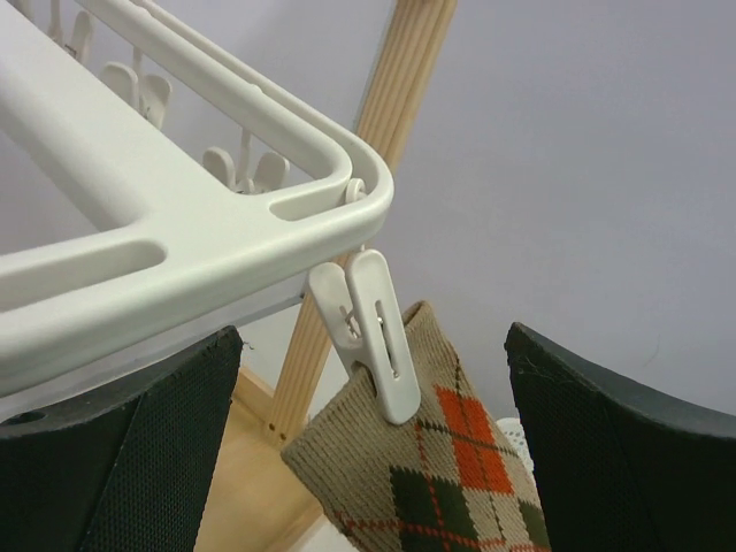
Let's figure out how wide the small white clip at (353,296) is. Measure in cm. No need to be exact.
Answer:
2 cm
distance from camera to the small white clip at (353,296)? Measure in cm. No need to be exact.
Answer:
14 cm
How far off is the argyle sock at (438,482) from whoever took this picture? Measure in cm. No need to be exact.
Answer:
15 cm
